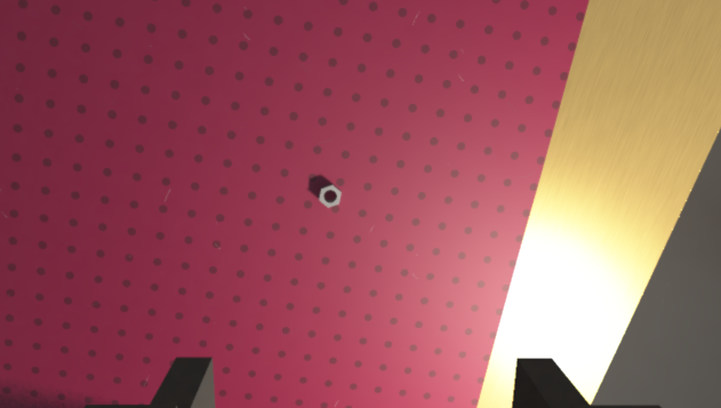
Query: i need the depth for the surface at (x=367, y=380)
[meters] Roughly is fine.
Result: 0.42 m
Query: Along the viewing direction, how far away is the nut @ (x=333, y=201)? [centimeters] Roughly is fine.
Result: 37 cm
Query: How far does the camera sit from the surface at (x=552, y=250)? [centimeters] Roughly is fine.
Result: 41 cm
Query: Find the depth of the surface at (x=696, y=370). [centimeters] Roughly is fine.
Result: 138 cm
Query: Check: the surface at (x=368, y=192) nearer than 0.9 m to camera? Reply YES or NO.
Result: YES
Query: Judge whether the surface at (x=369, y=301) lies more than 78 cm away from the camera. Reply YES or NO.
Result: NO
